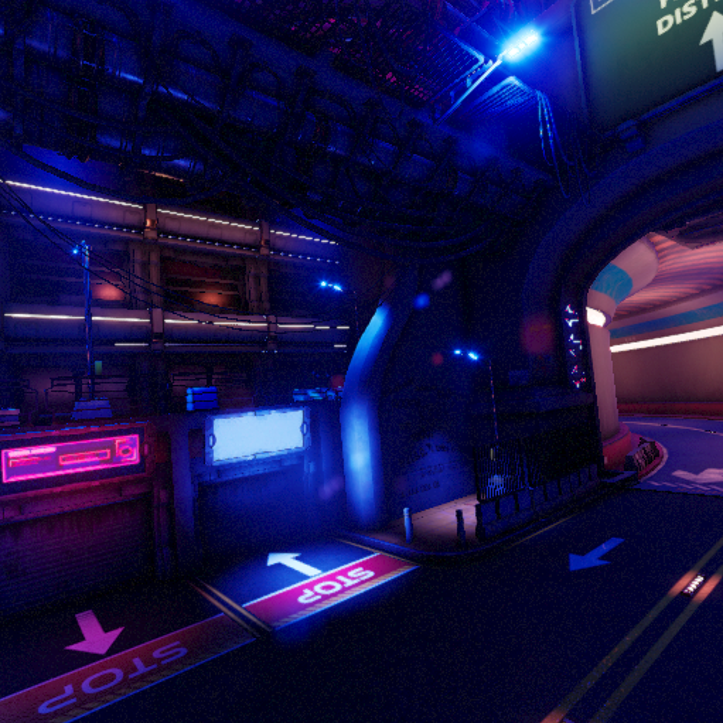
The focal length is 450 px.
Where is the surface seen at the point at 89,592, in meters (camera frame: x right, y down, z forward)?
(-7.52, 6.46, 13.14)

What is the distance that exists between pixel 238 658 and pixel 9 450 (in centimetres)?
761

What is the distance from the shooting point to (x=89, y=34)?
8723mm

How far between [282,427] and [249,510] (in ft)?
10.2

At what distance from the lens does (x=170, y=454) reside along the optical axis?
1407cm

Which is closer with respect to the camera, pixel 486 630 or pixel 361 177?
pixel 486 630

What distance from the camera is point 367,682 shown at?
25.0 feet

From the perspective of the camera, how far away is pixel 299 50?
10236mm

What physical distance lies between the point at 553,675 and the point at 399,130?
1337 cm

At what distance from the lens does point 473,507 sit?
56.8ft

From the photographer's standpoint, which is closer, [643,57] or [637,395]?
[643,57]

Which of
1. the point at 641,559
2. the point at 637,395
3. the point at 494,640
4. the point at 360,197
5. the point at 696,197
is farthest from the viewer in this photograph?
the point at 637,395

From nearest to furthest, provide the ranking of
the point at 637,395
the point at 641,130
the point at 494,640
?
1. the point at 494,640
2. the point at 641,130
3. the point at 637,395

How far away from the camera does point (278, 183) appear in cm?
1197

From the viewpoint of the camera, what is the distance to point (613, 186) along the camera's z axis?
16.2 metres

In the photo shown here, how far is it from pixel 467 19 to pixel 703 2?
289 inches

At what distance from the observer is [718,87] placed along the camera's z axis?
12.5 metres

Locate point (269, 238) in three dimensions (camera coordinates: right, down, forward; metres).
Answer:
(-4.39, -5.99, 22.64)

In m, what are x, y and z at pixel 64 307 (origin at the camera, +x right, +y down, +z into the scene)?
(-10.80, -1.95, 17.53)

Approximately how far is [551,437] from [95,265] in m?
19.3

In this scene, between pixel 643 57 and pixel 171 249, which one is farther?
pixel 171 249

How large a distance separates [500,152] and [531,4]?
12.3m

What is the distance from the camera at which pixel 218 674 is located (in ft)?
27.8
